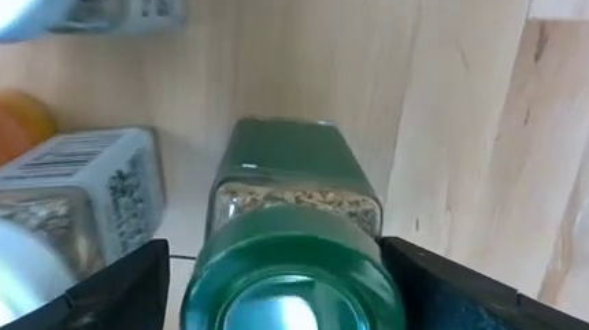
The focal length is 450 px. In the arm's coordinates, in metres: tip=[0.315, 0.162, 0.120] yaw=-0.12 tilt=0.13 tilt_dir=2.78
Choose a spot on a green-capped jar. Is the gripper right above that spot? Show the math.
Green-capped jar: at (292, 319)
Where the gripper would land: (273, 256)
Offset right in the picture ≈ 0.005 m
Offset up in the picture ≈ 0.002 m
Picture right, in the arm's axes = (cos(yaw), sin(yaw)) = (cos(-0.12), sin(-0.12)) = (0.993, -0.120)
Picture up, in the arm's axes = (-sin(yaw), cos(yaw)) = (0.120, 0.993)
Move = offset right · picture right + offset up · picture up = 0.005 · (0.993, -0.120) + 0.002 · (0.120, 0.993) = (0.005, 0.001) m
Goal = tip + move = (0.315, 0.162) + (0.005, 0.001) = (0.320, 0.163) m
Distance to move = √(0.005² + 0.001²) = 0.005 m
Lined up (within 0.02 m)? 0.005 < 0.02, so yes
